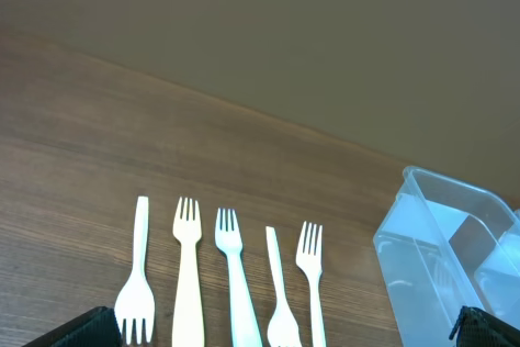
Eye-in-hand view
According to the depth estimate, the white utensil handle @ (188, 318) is 26.1 cm from the camera.
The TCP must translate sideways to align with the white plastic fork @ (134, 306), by 11.1 cm to the left.
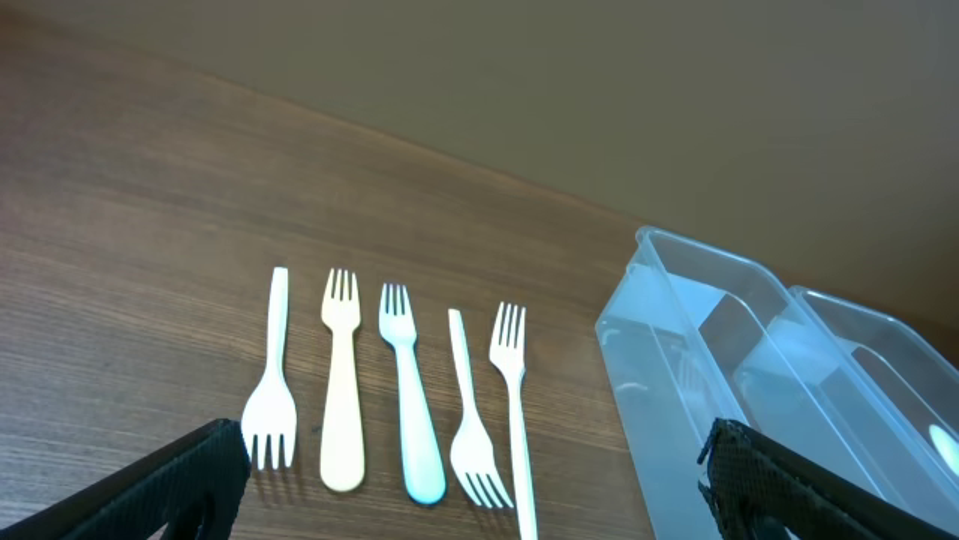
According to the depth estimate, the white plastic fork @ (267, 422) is 25.1 cm from the camera.
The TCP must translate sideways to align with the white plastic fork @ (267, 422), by 11.0 cm to the left.
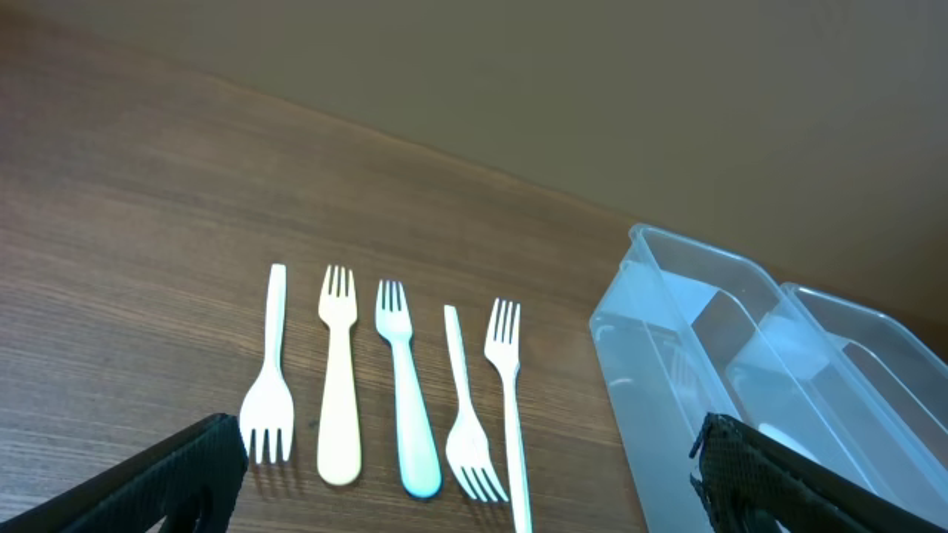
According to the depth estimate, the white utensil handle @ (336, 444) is 25.4 cm from the camera.
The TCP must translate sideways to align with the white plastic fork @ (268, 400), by 11.1 cm to the left.
